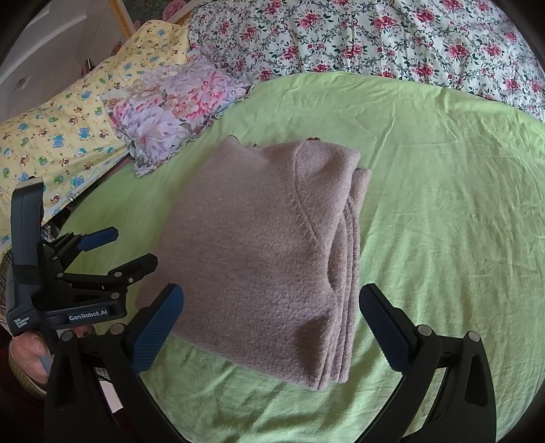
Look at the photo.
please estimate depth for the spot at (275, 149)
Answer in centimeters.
Close to 29.5cm.
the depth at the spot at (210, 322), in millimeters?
Somewhere near 159mm.
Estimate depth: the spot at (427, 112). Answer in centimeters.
Roughly 28.6cm.
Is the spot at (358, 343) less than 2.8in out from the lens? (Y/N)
N.
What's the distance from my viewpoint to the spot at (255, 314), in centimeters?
Roughly 15.4cm from the viewpoint.
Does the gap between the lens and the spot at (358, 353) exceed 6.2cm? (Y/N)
Y.
